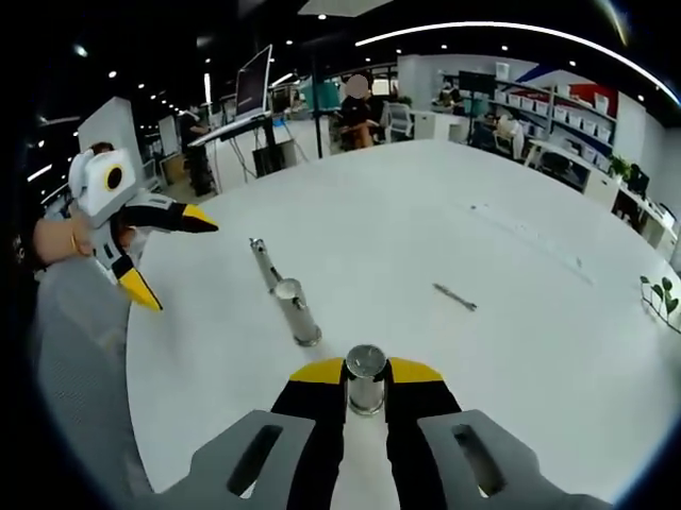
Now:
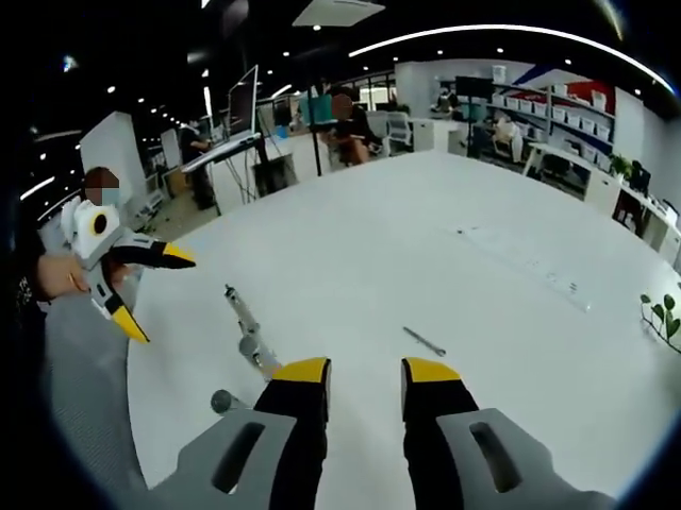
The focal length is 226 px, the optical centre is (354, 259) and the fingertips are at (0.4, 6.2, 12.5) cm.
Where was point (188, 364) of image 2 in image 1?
[199, 332]
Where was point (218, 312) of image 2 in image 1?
[233, 276]
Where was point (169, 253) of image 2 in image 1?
[190, 214]
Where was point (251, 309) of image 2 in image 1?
[274, 265]
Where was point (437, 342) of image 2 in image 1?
[466, 297]
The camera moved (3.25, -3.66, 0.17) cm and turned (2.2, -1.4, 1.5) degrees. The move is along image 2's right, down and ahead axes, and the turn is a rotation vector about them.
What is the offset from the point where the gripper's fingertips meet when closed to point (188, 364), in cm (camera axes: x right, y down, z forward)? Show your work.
In image 1: (199, 332)
Lens distortion: too large to triangulate
Depth by eye ≈ 19.3 cm
Right of the camera ≈ -19.8 cm
Down from the camera ≈ 12.6 cm
From the fingertips = (right, down, depth) − fingertips = (-19.8, 12.6, 19.3) − (0.4, 6.2, 12.5) = (-20.2, 6.4, 6.8) cm
Would closing now pinch that exact spot? no
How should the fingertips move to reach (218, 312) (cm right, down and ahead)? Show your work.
In image 1: (233, 276)
Lens distortion: too large to triangulate
Depth by eye ≈ 26.0 cm
Right of the camera ≈ -18.4 cm
Down from the camera ≈ 7.2 cm
From the fingertips = (right, down, depth) − fingertips = (-18.4, 7.2, 26.0) − (0.4, 6.2, 12.5) = (-18.8, 1.0, 13.5) cm
Would closing now pinch that exact spot? no
